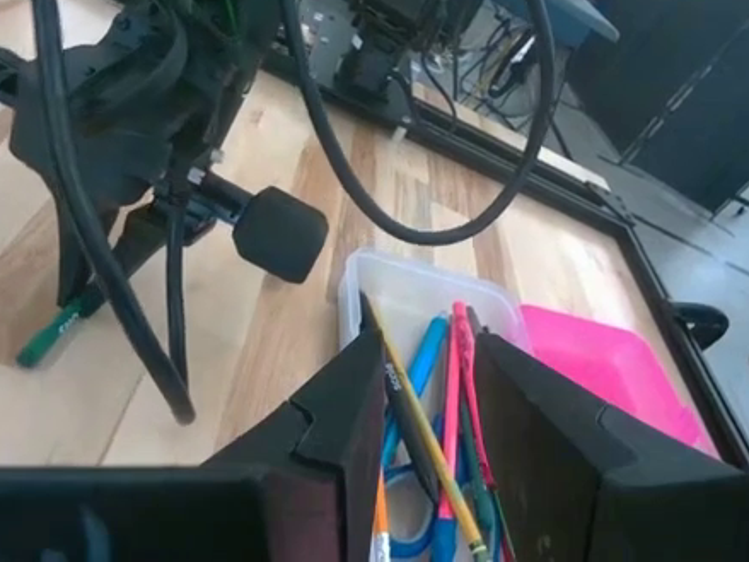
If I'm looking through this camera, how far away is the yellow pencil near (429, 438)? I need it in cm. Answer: 29.7 cm
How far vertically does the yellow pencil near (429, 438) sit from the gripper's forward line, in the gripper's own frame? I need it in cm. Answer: 13.9 cm down
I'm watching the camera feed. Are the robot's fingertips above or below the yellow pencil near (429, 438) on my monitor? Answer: above
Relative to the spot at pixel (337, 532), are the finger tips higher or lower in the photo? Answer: higher
